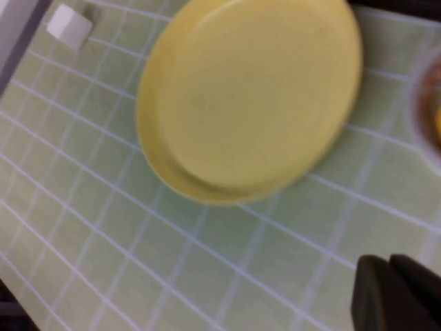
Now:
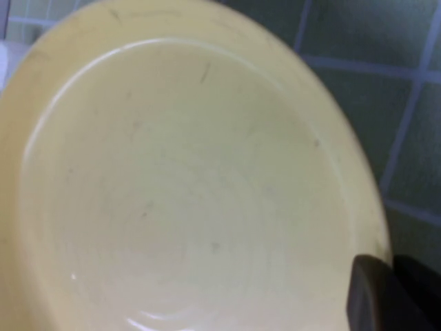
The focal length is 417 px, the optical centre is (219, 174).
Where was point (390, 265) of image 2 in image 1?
on the gripper
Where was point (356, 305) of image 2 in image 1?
on the gripper
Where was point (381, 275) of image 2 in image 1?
on the gripper
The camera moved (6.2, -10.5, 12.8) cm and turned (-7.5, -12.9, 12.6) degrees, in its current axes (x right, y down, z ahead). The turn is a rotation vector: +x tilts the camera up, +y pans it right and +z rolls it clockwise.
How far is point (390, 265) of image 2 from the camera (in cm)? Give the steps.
Same point in image 1: it moves with the camera, so can't triangulate
Estimated depth ≈ 10.8 cm
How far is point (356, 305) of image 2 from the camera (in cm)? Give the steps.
Same point in image 1: it moves with the camera, so can't triangulate
Estimated depth ≈ 11.0 cm
